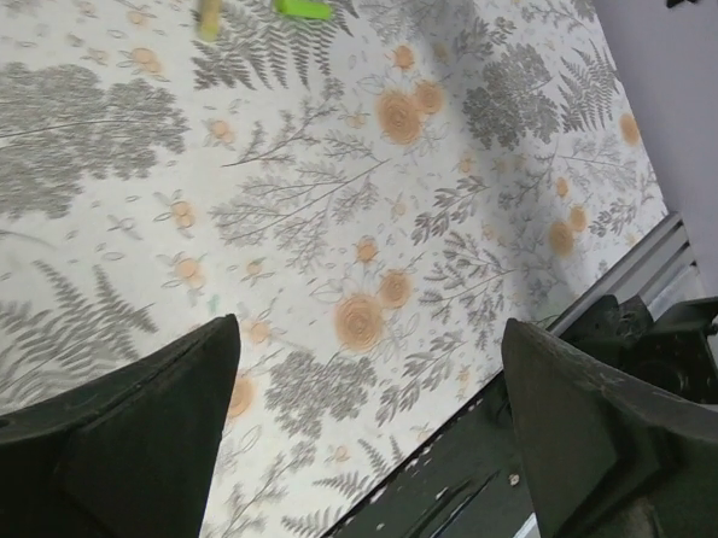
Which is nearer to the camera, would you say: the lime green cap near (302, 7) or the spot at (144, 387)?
the spot at (144, 387)
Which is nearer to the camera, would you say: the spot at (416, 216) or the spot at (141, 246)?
the spot at (141, 246)
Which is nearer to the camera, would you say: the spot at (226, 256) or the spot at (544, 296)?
the spot at (226, 256)
